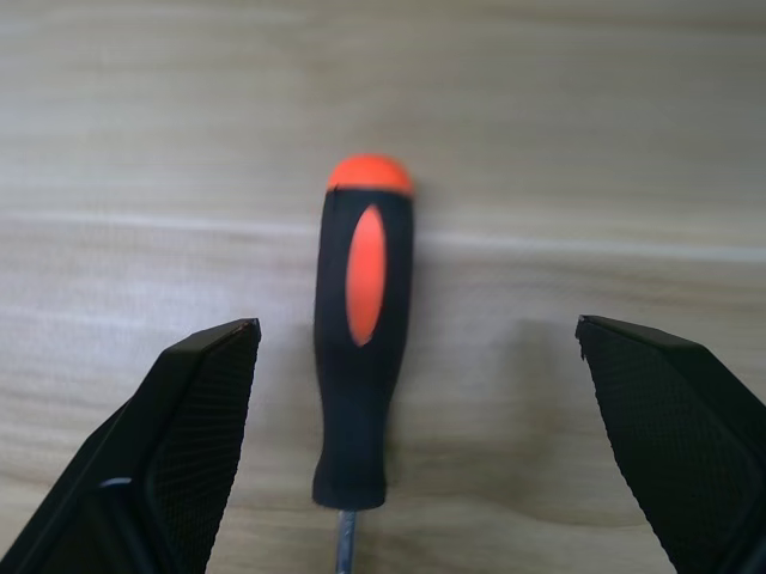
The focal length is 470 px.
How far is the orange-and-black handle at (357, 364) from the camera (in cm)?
12.3
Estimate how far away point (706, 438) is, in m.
0.064
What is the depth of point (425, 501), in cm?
13.0
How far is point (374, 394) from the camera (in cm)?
12.0
